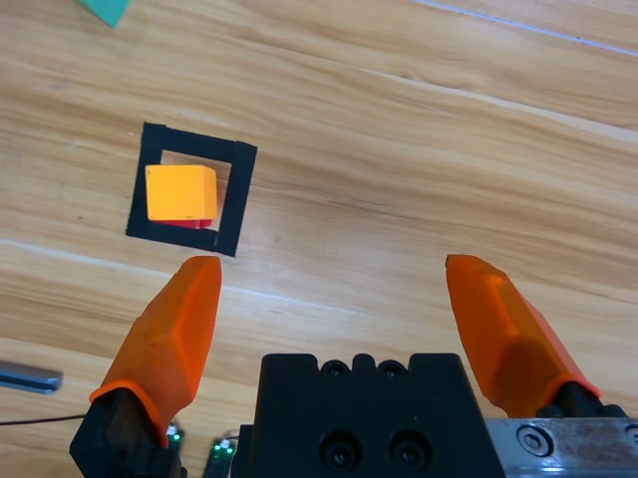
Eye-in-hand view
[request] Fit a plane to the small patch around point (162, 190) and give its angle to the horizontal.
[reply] 2°
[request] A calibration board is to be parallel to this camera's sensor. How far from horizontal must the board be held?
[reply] 5°
